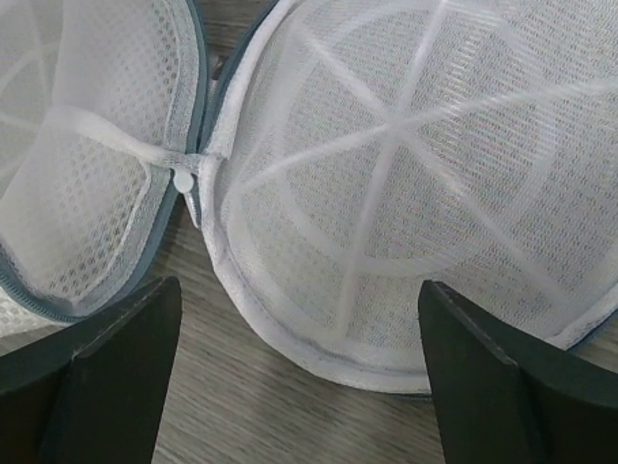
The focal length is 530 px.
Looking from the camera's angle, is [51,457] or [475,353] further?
[475,353]

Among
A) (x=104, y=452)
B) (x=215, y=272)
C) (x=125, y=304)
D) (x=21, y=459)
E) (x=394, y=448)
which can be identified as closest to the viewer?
(x=21, y=459)

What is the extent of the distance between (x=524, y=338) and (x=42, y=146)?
0.630ft

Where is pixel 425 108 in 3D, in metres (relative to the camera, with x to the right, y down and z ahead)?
(0.039, -0.042, 0.180)

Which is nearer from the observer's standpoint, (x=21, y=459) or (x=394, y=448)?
(x=21, y=459)

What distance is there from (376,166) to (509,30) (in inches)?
2.42

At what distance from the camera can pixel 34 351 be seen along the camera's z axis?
0.090m

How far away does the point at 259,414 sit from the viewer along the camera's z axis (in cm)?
18.9

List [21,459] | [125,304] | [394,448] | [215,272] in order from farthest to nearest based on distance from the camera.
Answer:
[215,272] → [394,448] → [125,304] → [21,459]

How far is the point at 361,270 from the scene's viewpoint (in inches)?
7.11

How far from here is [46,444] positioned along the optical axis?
0.072m

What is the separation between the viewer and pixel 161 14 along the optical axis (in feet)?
0.685

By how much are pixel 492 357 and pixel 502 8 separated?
0.129 meters

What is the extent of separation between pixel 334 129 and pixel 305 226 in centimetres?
3.6

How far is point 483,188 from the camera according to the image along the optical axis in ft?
0.550

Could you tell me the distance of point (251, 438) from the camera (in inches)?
7.42

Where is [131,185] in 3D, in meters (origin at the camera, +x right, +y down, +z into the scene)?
(-0.069, -0.018, 0.206)

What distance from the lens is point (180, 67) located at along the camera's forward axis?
20.8cm

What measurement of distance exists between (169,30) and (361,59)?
7.8 centimetres

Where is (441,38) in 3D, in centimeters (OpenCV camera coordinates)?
(4.6, -6.6, 18.2)

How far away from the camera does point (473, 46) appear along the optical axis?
0.177 metres

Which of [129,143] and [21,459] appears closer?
[21,459]

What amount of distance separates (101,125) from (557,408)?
0.188 m
